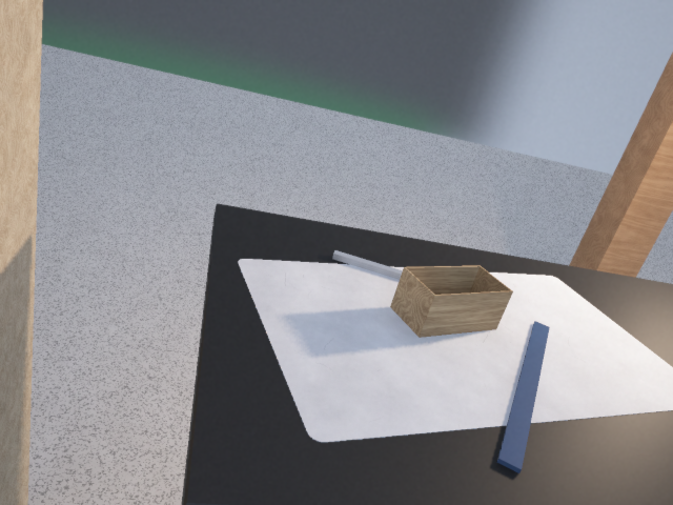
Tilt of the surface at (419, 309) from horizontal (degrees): 90
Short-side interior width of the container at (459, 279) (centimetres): 5.6
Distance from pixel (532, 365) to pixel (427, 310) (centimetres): 13.0
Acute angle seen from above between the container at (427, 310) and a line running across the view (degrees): 28
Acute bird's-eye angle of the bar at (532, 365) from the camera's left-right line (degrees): 65
